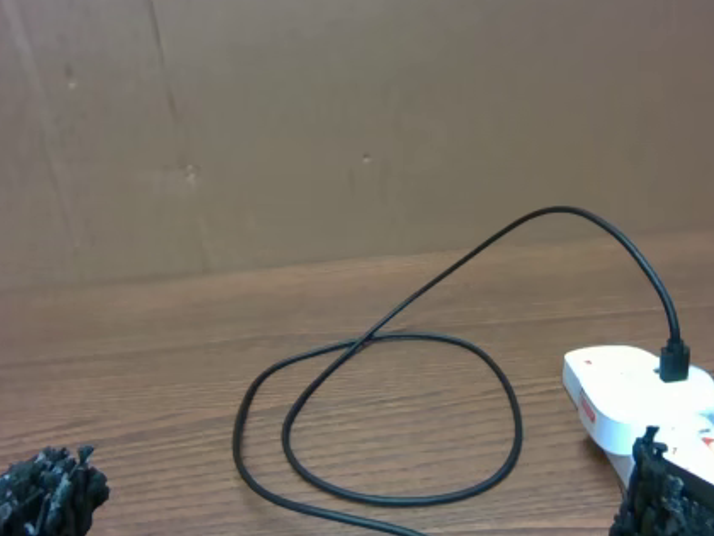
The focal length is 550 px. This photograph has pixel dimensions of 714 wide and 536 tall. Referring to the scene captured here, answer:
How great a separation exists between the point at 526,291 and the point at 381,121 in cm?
22.9

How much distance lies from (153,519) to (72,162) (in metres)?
0.42

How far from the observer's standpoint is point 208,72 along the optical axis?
563 mm

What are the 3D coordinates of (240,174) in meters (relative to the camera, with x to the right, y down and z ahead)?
(-0.127, -0.102, 0.603)

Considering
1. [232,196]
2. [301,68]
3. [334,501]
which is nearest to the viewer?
[334,501]

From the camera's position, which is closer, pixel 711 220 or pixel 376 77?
pixel 376 77

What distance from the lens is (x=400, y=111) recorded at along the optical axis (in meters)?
0.58

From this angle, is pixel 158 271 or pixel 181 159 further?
pixel 158 271

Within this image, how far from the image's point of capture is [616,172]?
0.60 m

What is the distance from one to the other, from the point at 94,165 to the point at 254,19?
23.3 cm

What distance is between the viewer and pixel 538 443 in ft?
1.14

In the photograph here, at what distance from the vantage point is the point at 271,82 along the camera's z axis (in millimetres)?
567

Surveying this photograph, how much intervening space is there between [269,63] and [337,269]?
22.6 centimetres

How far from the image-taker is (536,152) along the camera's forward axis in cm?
59.6

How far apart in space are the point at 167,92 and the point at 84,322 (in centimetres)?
25.0

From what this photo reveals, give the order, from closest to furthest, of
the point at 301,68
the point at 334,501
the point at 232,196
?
the point at 334,501 < the point at 301,68 < the point at 232,196

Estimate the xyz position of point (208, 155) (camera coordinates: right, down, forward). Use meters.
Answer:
(-0.160, -0.120, 0.595)

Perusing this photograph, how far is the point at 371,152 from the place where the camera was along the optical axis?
59.5 cm

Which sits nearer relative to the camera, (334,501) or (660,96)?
(334,501)

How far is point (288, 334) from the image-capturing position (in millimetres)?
499

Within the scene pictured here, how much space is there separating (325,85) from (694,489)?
54.4 cm

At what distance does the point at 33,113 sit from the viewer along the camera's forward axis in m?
0.58

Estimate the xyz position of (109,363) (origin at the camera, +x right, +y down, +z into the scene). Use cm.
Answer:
(-21.8, 8.4, 48.4)
